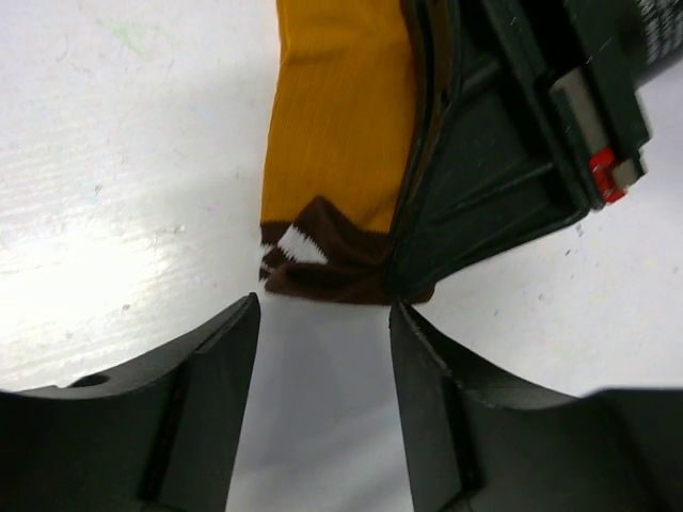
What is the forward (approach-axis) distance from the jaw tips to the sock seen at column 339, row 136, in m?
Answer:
0.084 m
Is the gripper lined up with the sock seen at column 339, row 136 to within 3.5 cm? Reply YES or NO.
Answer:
YES
